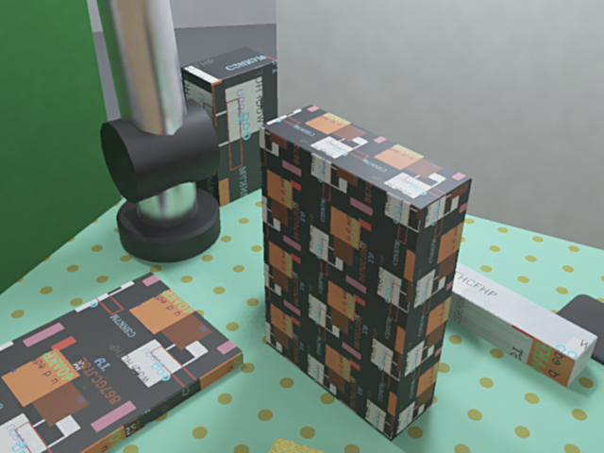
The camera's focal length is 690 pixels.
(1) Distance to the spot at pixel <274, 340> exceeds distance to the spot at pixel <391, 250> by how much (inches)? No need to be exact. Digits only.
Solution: 7
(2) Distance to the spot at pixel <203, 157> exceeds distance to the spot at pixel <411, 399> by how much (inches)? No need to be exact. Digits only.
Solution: 6
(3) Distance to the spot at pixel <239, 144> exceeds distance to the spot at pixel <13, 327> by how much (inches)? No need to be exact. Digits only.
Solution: 6
